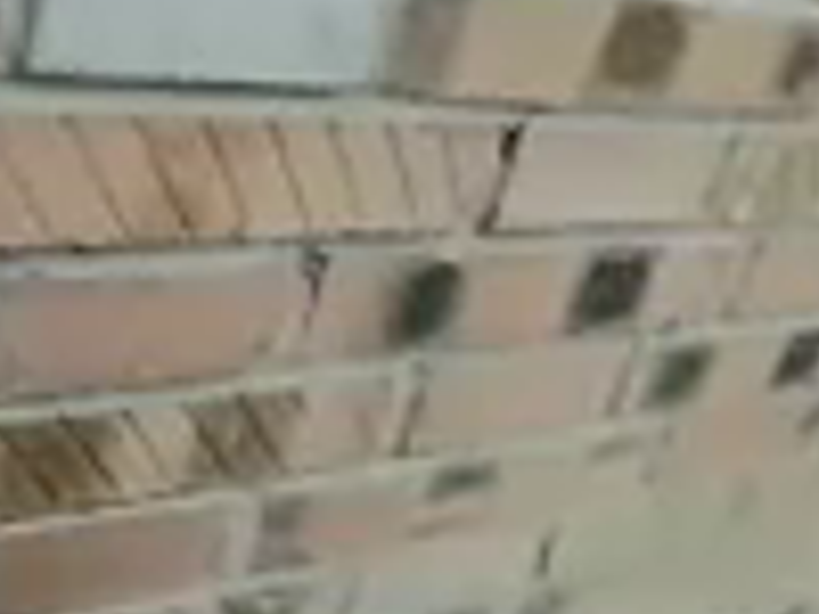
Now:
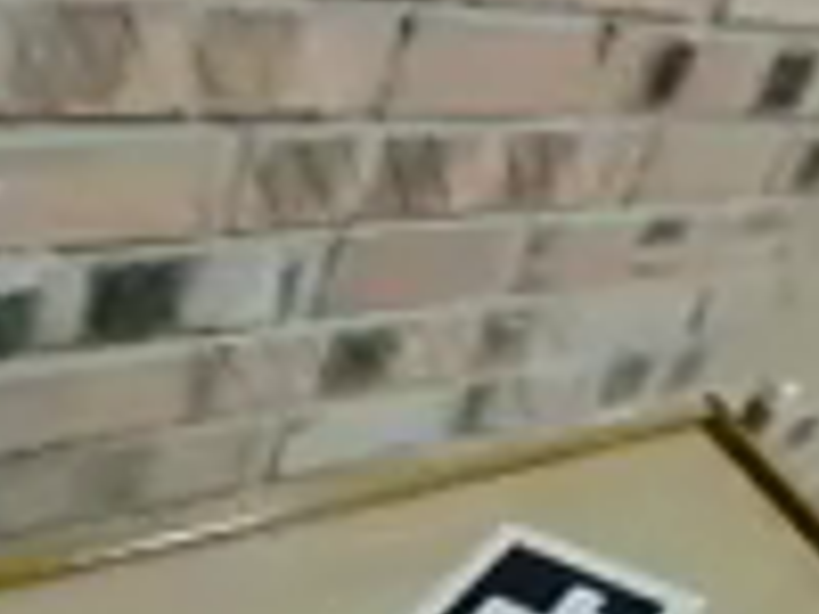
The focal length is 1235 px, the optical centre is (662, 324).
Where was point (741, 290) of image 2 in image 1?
[598, 522]
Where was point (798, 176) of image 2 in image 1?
[654, 391]
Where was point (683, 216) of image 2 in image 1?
[490, 459]
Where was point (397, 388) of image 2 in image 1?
out of view
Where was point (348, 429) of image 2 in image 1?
out of view
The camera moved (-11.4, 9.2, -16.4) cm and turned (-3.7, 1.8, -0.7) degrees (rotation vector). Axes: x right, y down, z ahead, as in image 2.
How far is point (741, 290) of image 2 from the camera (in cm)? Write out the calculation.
In image 1: (598, 522)
Lens distortion: small
Corrected for the turn = (598, 522) rotated by (3.7, -1.8, 0.7) degrees = (558, 440)
Disparity in x = 558 - 741 = -183 px
Pixels from centre = 558 - 662 = -104 px
Depth = (focal length * move right - pixels from centre * move ahead) / disparity = (1235 * (-11.4) - (-104) * (-16.4)) / (-183) = (-14079 - 1705.6) / (-183) = -15784.6 / (-183) = 86.3 cm
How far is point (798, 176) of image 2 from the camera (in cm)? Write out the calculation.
In image 1: (654, 391)
Lens distortion: small
Corrected for the turn = (654, 391) rotated by (3.7, -1.8, 0.7) degrees = (615, 311)
Disparity in x = 615 - 798 = -183 px
Pixels from centre = 615 - 662 = -47 px
Depth = (focal length * move right - pixels from centre * move ahead) / disparity = (1235 * (-11.4) - (-47) * (-16.4)) / (-183) = (-14079 - 770.8) / (-183) = -14849.8 / (-183) = 81.1 cm
